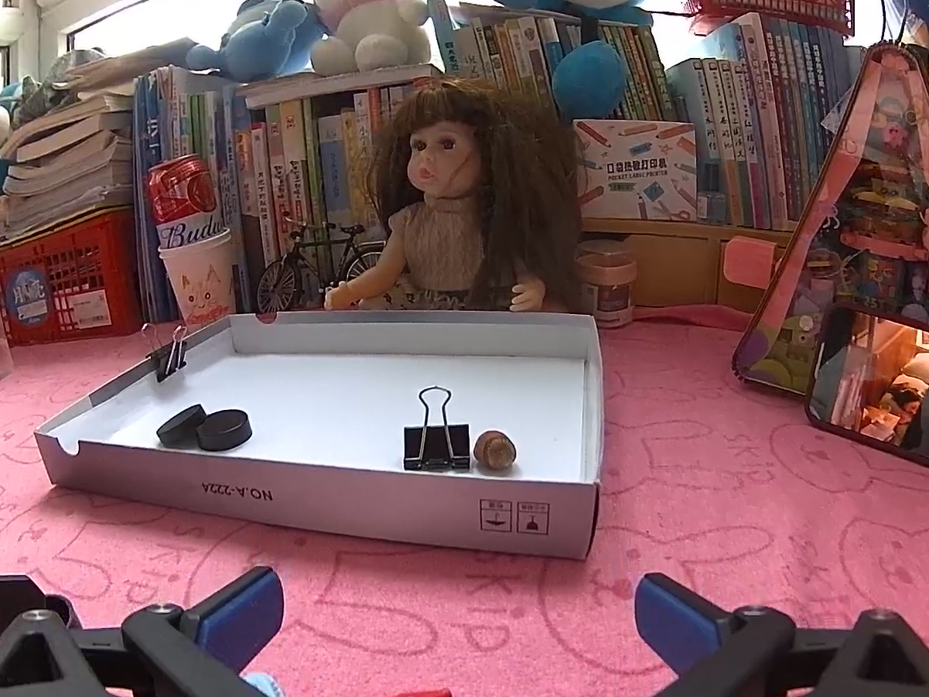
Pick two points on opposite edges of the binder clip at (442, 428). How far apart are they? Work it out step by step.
True span ≈ 3.3 cm
Opposite edges: (404, 428), (468, 428)
Span in pixels = 468 - 404 = 64 px
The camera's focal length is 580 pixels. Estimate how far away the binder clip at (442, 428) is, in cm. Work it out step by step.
Distance from the camera = focal length * true span / span in pixels = 580 * 3.3 / 64 = 29.9 cm
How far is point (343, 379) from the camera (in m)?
0.406
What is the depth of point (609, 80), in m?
0.464
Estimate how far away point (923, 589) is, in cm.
18.4
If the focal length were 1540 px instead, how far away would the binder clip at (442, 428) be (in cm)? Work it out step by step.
Distance from the camera = focal length * true span / span in pixels = 1540 * 3.3 / 64 = 79.4 cm
